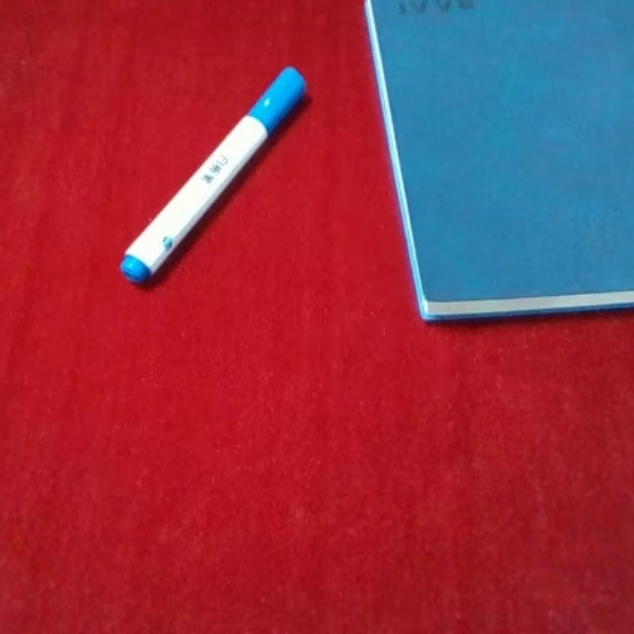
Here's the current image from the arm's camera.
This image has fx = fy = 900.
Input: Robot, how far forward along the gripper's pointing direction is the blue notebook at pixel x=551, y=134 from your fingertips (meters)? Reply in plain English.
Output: The along-axis distance from the fingertips to the blue notebook at pixel x=551, y=134 works out to 0.331m.
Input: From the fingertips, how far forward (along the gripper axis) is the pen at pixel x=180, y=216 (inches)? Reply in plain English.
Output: Along the gripper's pointing direction, the pen at pixel x=180, y=216 lies ahead of the fingertips by 11.8in.
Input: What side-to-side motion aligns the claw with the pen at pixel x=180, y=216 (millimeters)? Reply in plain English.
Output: Measured sideways from the fingers, the position of the pen at pixel x=180, y=216 is 33mm to the left.
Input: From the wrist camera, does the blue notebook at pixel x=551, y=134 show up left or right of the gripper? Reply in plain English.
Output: Measured against the claw, the blue notebook at pixel x=551, y=134 lies right.
